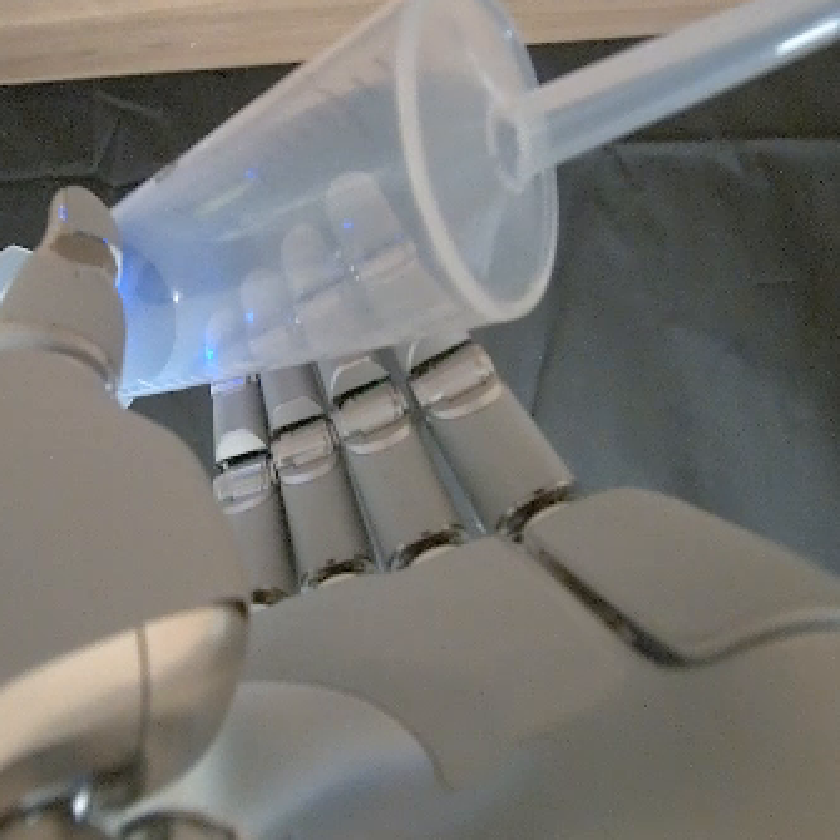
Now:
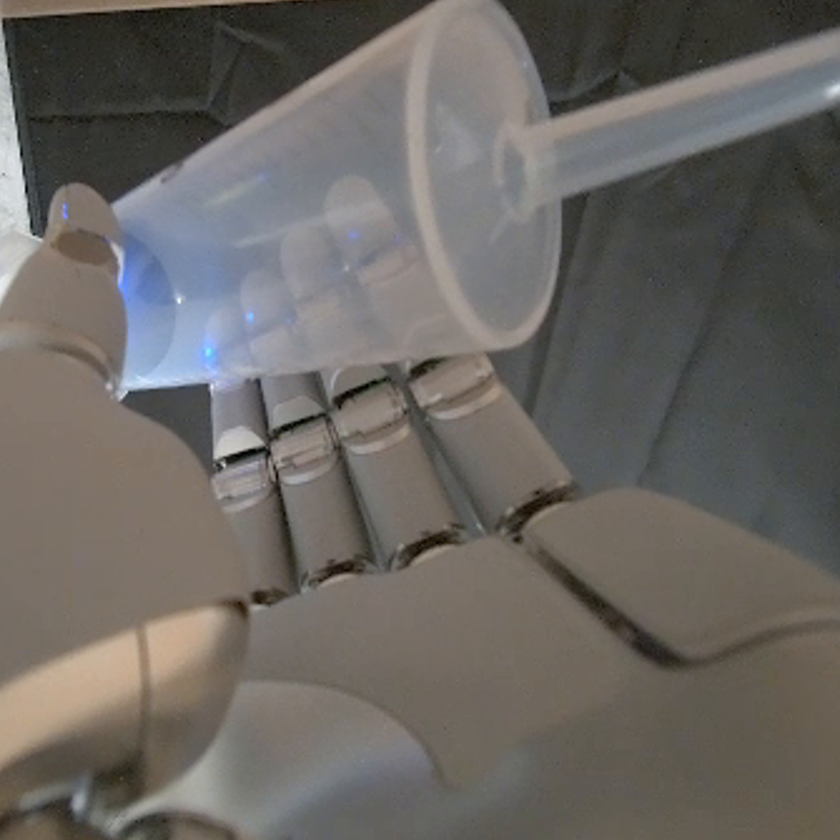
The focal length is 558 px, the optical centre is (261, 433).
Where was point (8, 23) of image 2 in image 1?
out of view
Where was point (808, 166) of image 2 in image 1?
[605, 196]
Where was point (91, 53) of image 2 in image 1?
out of view
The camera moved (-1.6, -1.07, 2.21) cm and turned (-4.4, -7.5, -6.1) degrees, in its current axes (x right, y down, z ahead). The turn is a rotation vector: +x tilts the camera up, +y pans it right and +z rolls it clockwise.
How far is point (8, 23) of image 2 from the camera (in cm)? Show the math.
Match in image 1: out of view, so can't triangulate
Depth ≈ 80.6 cm
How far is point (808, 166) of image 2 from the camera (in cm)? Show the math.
Match in image 1: (605, 196)
Lens distortion: small, but non-square pixels can throw off triangulation
Depth ≈ 39.7 cm
